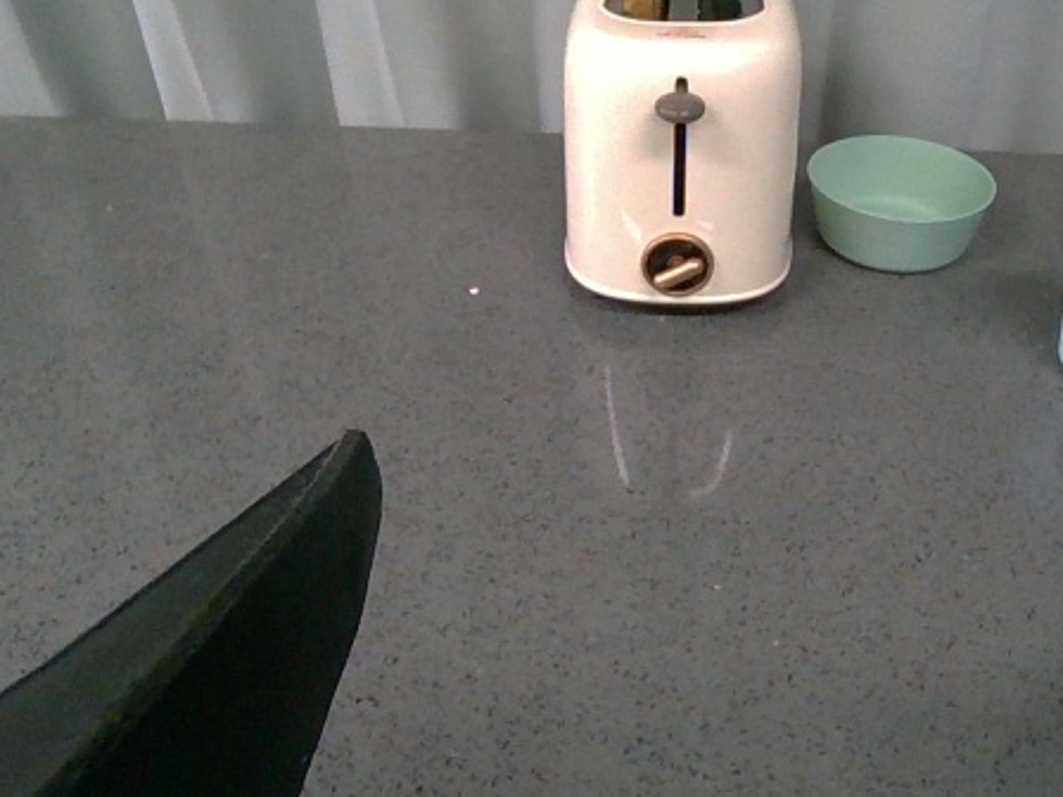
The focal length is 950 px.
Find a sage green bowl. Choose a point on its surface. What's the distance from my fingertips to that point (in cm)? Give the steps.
Where the fingertips would meet: pixel (746, 471), depth ≈ 10.2 cm
Sage green bowl: pixel (898, 200), depth ≈ 67.0 cm
Ahead = object depth - fingertip depth = 67.0 - 10.2 = 56.8 cm
Right of the fingertips ≈ 15.7 cm
Down from the fingertips ≈ -7.2 cm
Total distance = √(ahead² + right² + down²) = √(56.8² + 15.7² + (-7.2)²) = 59.4 cm
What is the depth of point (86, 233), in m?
0.639
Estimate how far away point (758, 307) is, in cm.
56.6
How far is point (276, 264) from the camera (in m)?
0.604
